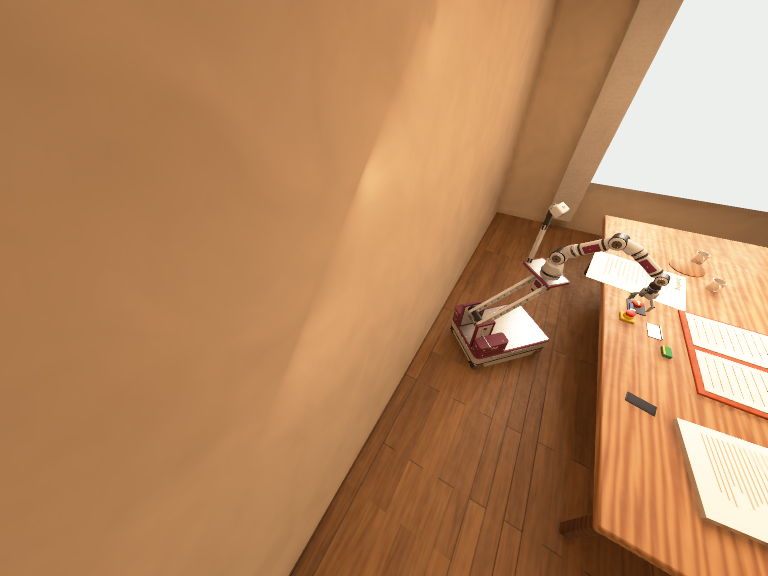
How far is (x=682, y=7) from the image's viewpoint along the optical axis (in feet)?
8.527

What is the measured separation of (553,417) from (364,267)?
2.265 meters

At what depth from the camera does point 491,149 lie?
2.632m

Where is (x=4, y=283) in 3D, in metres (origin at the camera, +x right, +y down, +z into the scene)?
(-0.480, -0.006, 0.344)

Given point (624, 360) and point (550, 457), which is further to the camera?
point (550, 457)

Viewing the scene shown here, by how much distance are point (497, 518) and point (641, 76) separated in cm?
448.2

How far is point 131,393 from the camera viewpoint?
0.521 metres

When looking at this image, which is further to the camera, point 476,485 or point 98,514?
point 476,485

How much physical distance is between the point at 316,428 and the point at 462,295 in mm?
2524

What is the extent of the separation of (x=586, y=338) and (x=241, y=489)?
3.296 metres

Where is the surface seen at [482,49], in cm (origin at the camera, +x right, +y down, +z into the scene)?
(54.9, -133.0, 151.4)

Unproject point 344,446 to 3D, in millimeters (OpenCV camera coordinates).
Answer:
(-260, 1044, 1789)

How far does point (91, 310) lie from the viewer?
0.427 meters

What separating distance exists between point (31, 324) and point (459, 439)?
2459 mm

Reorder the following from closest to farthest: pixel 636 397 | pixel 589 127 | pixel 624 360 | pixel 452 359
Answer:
pixel 636 397 < pixel 624 360 < pixel 452 359 < pixel 589 127

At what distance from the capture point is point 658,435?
151.5 cm

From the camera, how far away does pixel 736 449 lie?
1.428m

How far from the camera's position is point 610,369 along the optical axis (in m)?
1.806

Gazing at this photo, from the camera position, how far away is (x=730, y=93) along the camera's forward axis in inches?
108.60

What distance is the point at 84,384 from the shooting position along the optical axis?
452 millimetres

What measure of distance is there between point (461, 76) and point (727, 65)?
11.242ft

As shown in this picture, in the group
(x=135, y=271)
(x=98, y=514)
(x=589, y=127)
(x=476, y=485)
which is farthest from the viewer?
(x=589, y=127)

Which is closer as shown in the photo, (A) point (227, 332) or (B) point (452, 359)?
(A) point (227, 332)
